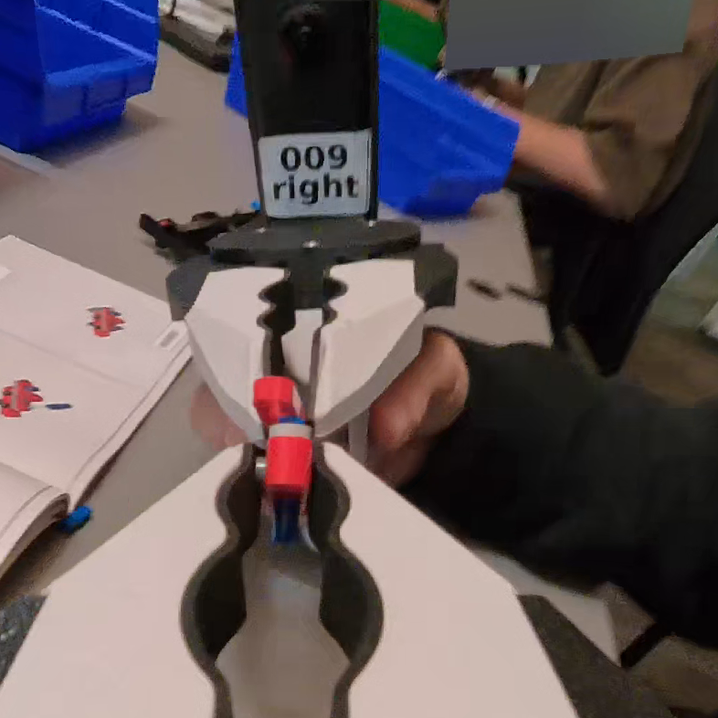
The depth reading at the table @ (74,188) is 53.1cm.
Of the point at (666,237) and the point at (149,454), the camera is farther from the point at (666,237).
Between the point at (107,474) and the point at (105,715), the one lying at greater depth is the point at (107,474).
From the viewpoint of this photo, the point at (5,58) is 51.3cm away.
